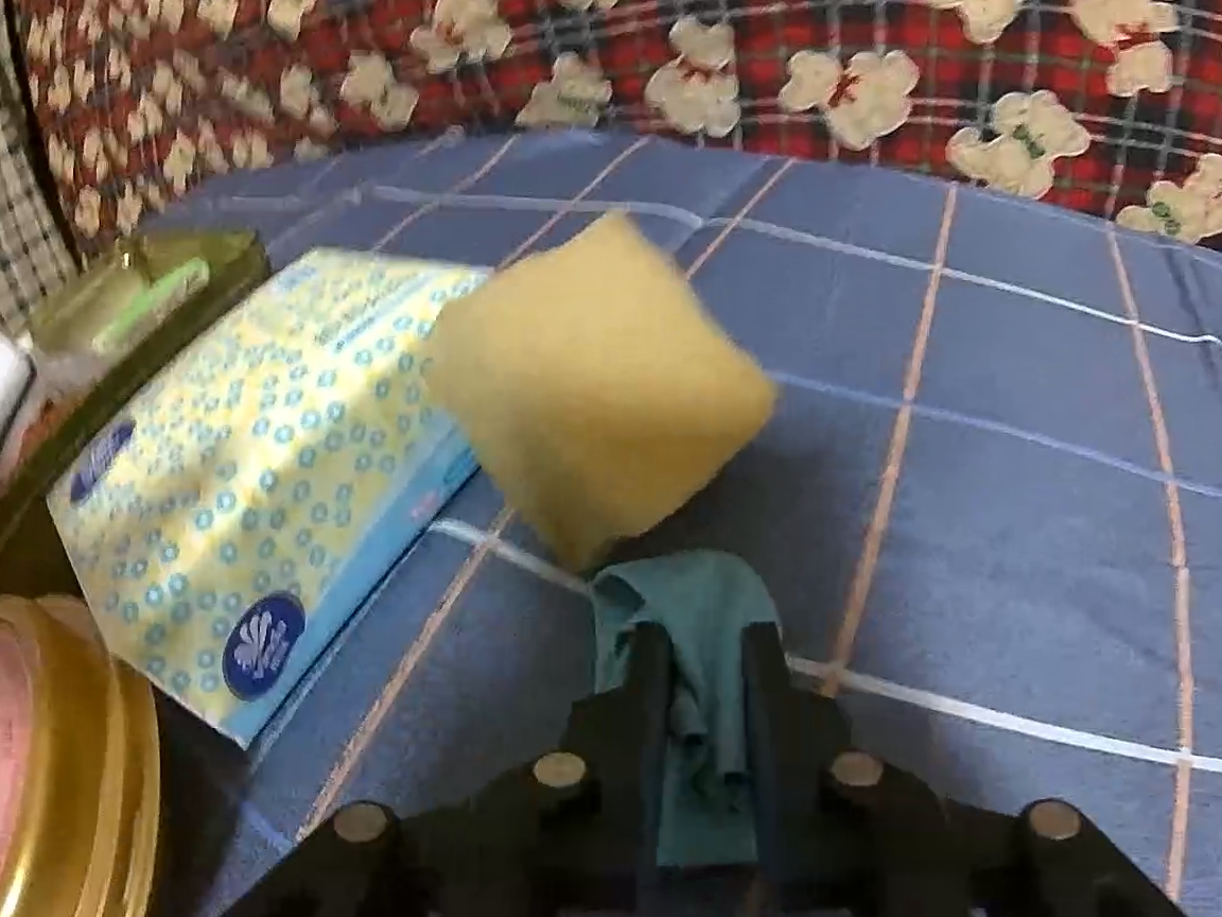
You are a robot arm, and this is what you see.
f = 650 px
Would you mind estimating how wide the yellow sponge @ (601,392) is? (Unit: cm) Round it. 6 cm wide.
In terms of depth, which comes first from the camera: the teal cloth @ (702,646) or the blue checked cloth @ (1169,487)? The teal cloth, by the look of it.
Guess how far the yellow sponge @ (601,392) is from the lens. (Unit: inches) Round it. 5 in.
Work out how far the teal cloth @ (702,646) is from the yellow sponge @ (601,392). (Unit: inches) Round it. It's about 2 in.
